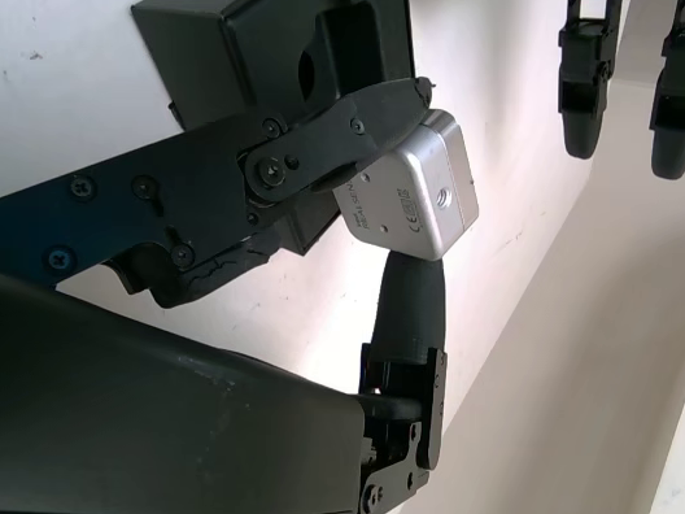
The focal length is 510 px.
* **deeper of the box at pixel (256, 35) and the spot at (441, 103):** the spot at (441, 103)
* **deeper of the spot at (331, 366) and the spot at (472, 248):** the spot at (472, 248)
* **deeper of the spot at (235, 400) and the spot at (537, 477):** the spot at (537, 477)
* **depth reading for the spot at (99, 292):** 15.5 centimeters
